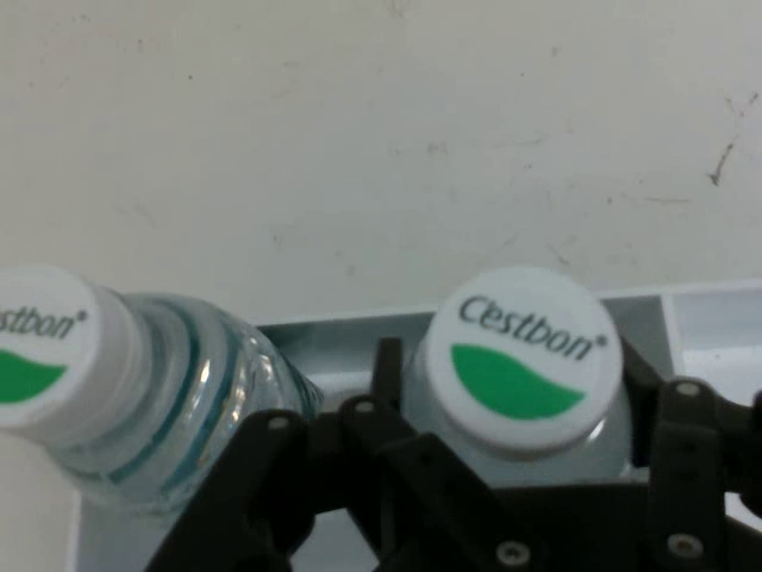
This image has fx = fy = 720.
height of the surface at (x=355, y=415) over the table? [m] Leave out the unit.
0.168
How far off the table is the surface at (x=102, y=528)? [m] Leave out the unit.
0.064
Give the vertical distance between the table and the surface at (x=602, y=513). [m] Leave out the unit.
0.187
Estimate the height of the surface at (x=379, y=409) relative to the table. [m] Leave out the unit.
0.166
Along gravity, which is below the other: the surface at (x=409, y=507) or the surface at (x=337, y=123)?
surface at (x=337, y=123)
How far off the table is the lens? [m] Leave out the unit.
0.307
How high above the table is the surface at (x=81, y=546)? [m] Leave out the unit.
0.077
